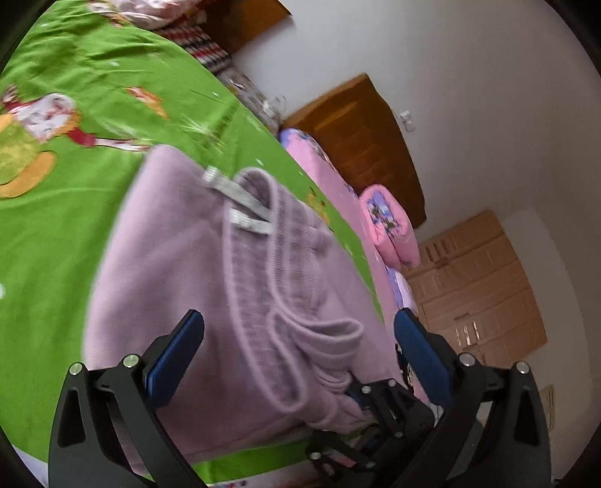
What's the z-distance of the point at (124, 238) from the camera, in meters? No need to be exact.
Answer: 0.11
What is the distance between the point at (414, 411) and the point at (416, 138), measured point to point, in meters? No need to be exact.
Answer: 2.03
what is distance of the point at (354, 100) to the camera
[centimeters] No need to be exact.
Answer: 126
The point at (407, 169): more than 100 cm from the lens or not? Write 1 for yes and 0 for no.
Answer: 1
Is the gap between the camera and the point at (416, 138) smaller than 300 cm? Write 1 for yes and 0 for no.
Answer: 1
